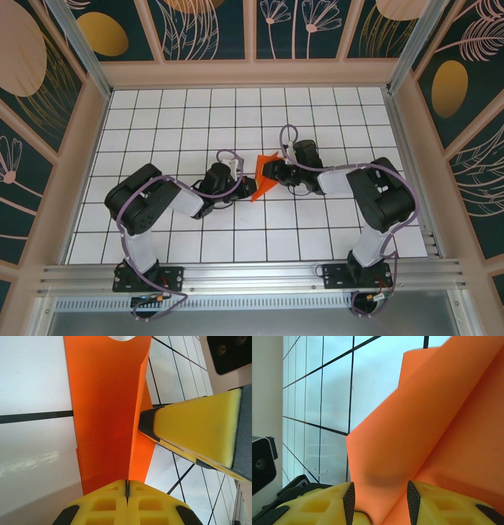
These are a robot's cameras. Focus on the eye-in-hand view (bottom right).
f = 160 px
how far sideways is the paper seen at x=421, y=434 from the tool tip
Measure in metres. -> 0.024 metres to the right
How much does the wrist need to advance for the fingertips to be even with the paper seen at x=421, y=434? Measure in metres. -> Roughly 0.014 metres
How far is the paper seen at x=421, y=434 displaced vertically from the end effector's aim, in the end effector frame? Measure in metres. -> 0.030 metres up
